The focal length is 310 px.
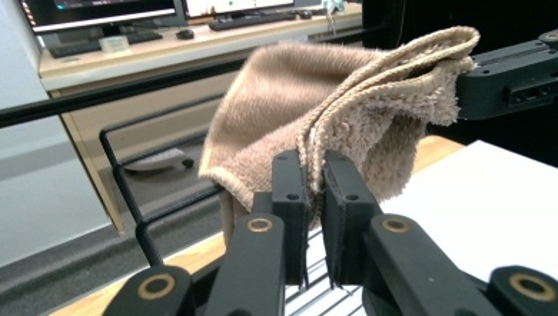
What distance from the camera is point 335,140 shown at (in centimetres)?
11.2

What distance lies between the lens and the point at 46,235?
1.222 meters

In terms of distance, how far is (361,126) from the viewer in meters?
0.118

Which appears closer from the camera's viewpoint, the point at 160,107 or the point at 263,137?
the point at 263,137

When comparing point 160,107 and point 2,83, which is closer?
point 2,83

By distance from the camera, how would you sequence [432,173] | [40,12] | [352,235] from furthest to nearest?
[40,12]
[432,173]
[352,235]

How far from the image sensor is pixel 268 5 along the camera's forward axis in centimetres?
168.1

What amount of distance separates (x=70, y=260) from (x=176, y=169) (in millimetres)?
708

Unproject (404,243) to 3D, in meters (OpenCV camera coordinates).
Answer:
(0.025, 0.017, 0.063)

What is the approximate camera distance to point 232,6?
5.276 ft

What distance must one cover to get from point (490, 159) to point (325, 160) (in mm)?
607

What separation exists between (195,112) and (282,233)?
1.402m

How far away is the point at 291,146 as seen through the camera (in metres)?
0.106

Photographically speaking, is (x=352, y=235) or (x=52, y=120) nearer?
(x=352, y=235)

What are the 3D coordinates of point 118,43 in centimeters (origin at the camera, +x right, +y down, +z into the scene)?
(-62.7, -44.5, 120.0)

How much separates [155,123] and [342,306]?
1179mm

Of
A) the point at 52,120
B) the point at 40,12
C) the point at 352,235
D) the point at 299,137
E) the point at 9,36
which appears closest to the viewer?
the point at 352,235

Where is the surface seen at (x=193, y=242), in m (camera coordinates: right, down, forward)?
(-0.364, 0.360, 1.320)

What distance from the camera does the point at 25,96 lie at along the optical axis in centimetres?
100.3

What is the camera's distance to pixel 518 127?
124.6 centimetres

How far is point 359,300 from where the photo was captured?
358 millimetres

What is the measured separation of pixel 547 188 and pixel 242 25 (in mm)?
1353

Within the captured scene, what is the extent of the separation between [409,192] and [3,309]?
1.408 metres
